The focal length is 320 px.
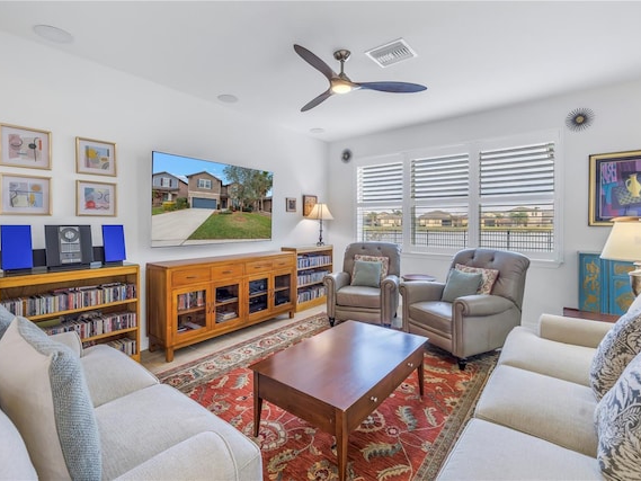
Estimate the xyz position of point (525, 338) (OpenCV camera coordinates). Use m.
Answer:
(1.30, 0.62, 2.08)

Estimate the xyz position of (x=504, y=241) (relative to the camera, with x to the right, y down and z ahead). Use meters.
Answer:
(2.23, 0.01, 3.99)

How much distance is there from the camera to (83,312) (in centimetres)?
268

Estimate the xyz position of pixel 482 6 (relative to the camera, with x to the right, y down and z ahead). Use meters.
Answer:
(1.02, -1.48, 2.07)

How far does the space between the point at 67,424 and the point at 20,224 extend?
2.31 meters

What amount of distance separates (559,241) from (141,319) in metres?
4.43

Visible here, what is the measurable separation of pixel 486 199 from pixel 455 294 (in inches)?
63.3

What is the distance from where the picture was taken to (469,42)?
8.08 feet

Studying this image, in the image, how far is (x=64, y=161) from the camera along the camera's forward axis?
2.58 meters

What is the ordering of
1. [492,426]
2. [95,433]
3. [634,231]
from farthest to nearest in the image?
[634,231]
[492,426]
[95,433]

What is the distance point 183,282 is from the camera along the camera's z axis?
295 centimetres

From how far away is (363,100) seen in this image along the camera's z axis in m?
3.60

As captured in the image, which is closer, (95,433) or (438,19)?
(95,433)

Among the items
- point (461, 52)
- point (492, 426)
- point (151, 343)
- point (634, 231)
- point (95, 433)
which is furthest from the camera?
point (151, 343)

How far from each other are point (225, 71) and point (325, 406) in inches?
111

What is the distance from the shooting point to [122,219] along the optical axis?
9.60 ft

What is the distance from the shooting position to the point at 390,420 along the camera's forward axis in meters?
2.01

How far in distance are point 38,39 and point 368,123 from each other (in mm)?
3428

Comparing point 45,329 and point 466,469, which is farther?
point 45,329

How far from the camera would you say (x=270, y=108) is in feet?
12.5

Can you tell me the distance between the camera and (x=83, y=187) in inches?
105

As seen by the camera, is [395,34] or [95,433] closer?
[95,433]

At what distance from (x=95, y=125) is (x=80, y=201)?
66 cm
